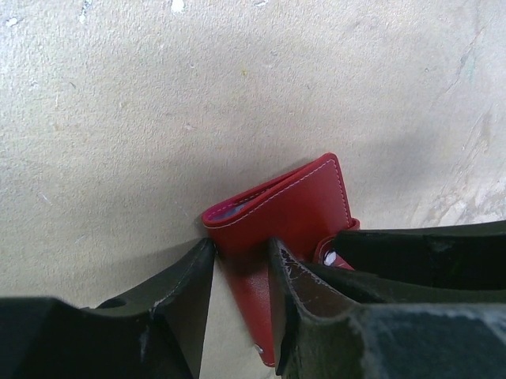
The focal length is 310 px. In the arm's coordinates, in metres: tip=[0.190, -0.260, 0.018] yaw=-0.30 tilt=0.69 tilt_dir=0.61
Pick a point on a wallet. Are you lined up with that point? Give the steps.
Wallet: at (301, 208)
Going straight down, the gripper lands at: (240, 243)
Offset right in the image: about 0.031 m
Offset up in the image: about 0.015 m
Image right, in the arm's axes = (cos(yaw), sin(yaw)) = (cos(-0.30), sin(-0.30)) = (0.955, -0.296)
Image up, in the arm's axes = (-sin(yaw), cos(yaw)) = (0.296, 0.955)
Move = offset right * image right + offset up * image up = 0.031 * (0.955, -0.296) + 0.015 * (0.296, 0.955) = (0.034, 0.005) m
New position = tip + move = (0.190, -0.260) + (0.034, 0.005) = (0.224, -0.255) m
Length of the move = sqrt(0.034^2 + 0.005^2) = 0.034 m
Lined up (within 0.02 m)? 0.034 >= 0.02, so no
